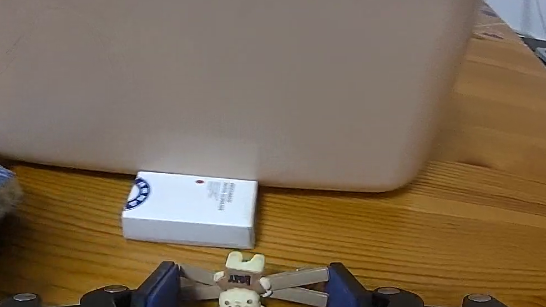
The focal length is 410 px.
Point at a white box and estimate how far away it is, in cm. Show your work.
Position in the image: (167, 206)
Endpoints: (126, 204), (254, 215)
Apparent size = √((254 − 126)² + (215 − 204)²) = 128 px
Physical size ≈ 5.8 cm
Depth = focal length × physical size / apparent size = 410 × 5.8 / 128 = 18.6 cm
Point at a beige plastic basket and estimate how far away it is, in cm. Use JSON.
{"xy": [294, 51], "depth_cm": 14.6}
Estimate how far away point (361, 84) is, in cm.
15.4
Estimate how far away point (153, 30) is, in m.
0.143
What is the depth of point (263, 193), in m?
0.208
